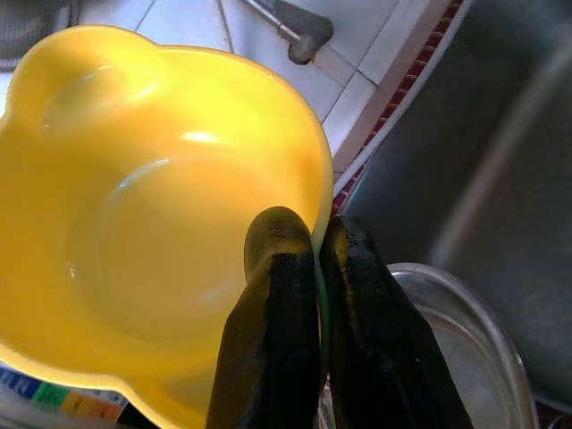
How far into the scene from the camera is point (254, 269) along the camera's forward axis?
0.078m

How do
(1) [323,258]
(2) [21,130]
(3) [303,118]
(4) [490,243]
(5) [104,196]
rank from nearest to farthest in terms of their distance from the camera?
1. (1) [323,258]
2. (3) [303,118]
3. (2) [21,130]
4. (5) [104,196]
5. (4) [490,243]

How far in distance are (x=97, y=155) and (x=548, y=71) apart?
0.493 meters

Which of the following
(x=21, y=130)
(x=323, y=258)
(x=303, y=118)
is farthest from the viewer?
(x=21, y=130)

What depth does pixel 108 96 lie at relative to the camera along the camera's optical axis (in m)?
0.150

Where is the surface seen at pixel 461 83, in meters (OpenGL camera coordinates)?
(0.199, 0.151, -0.412)

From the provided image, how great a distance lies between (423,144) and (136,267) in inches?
14.05

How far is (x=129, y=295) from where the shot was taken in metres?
0.143

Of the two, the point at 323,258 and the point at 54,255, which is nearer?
the point at 323,258

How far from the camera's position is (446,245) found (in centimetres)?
42.5

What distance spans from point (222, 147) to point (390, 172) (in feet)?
0.953

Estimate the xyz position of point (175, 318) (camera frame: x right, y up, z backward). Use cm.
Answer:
(-4.3, -4.0, -13.9)

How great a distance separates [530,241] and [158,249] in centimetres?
35.9

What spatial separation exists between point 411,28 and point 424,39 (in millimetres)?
61

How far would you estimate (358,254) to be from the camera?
0.244 feet

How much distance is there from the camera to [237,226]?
15.1cm

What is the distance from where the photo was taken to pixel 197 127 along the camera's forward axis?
15.6 cm

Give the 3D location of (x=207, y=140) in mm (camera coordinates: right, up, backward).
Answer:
(-35, 32, -158)

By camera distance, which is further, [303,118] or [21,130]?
[21,130]

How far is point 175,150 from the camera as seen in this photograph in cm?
16.2

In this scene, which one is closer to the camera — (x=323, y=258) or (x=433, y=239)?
(x=323, y=258)

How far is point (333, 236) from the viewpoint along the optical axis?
86 mm
